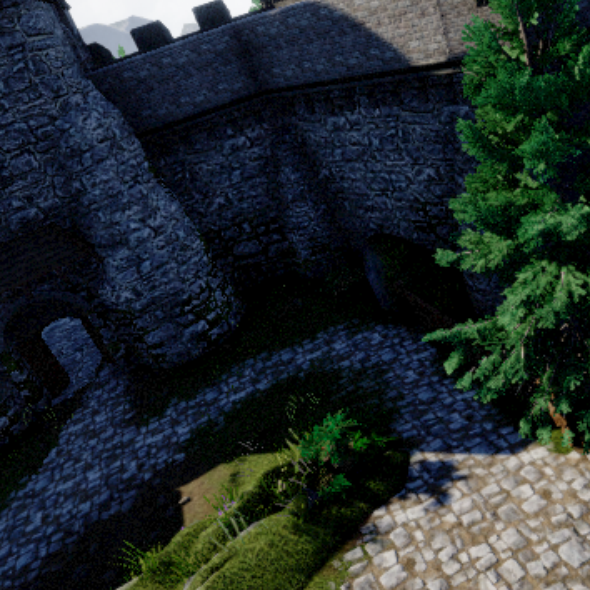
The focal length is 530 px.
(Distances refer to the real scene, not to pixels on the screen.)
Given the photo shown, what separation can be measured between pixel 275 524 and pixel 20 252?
44.1 feet

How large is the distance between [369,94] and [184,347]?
11.6 m

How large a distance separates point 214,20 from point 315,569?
20.8 metres

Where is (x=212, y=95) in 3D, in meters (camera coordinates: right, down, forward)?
(-3.09, -7.59, 19.66)

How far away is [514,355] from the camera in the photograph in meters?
9.57

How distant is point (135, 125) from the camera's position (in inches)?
799

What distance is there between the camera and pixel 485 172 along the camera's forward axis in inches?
386

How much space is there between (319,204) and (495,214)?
42.2 feet

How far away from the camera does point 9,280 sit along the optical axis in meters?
19.0

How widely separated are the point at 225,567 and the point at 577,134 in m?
9.82

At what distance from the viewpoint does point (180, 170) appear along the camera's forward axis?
71.4 feet

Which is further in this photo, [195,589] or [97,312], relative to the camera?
[97,312]

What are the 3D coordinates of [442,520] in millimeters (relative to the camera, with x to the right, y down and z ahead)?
(2741, 3992, 10275)

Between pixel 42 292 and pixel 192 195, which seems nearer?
pixel 42 292

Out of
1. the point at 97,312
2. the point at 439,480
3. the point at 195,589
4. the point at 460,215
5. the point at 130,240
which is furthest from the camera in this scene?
the point at 97,312

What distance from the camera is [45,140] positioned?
59.3 feet

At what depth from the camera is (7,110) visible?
57.1ft

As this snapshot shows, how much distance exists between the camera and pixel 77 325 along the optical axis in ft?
90.4

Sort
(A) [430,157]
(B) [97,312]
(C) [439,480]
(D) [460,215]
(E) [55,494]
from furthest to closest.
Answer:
(B) [97,312] > (E) [55,494] > (A) [430,157] > (C) [439,480] > (D) [460,215]

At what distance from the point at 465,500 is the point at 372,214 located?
12.2m

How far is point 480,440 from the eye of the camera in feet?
39.0

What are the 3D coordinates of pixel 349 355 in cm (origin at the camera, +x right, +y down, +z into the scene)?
(185, 185, 1790)

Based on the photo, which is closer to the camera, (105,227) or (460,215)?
(460,215)
